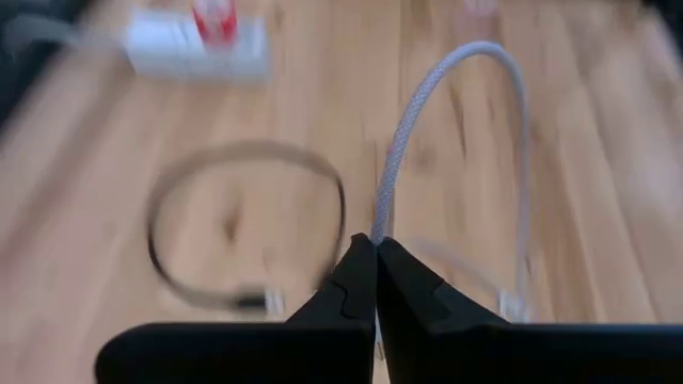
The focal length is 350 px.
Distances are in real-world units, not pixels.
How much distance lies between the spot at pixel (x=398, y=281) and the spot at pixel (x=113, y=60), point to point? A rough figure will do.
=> roughly 41 cm
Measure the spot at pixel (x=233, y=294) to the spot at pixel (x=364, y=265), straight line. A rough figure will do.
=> approx 21 cm
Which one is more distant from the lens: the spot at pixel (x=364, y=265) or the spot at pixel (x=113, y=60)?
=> Looks like the spot at pixel (x=113, y=60).
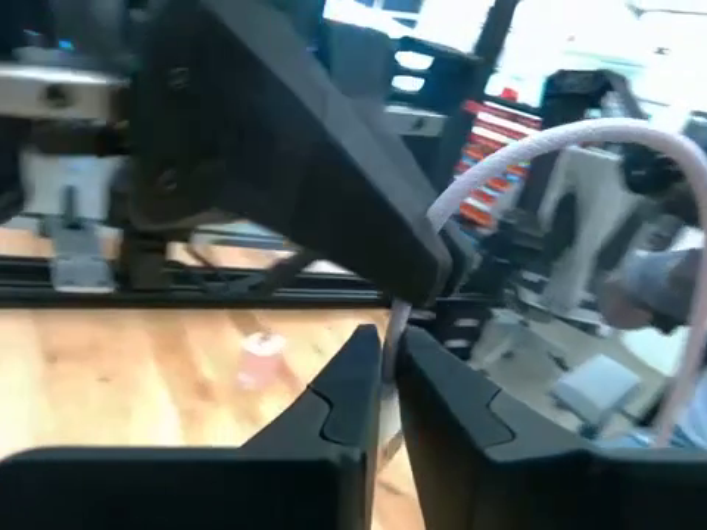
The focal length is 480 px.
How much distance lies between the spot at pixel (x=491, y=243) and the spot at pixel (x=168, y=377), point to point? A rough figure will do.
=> roughly 61 cm
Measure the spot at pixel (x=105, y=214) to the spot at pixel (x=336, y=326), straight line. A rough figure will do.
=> approx 29 cm
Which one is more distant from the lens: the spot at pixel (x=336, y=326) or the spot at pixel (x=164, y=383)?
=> Looks like the spot at pixel (x=336, y=326).
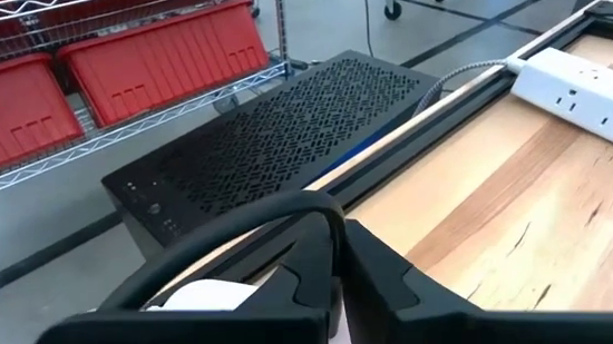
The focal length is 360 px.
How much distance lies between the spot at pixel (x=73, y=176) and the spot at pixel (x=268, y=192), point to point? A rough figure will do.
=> roughly 127 cm
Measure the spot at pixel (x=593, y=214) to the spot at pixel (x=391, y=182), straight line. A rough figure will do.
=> approx 15 cm
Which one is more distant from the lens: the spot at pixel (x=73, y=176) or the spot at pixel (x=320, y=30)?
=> Looks like the spot at pixel (x=320, y=30).
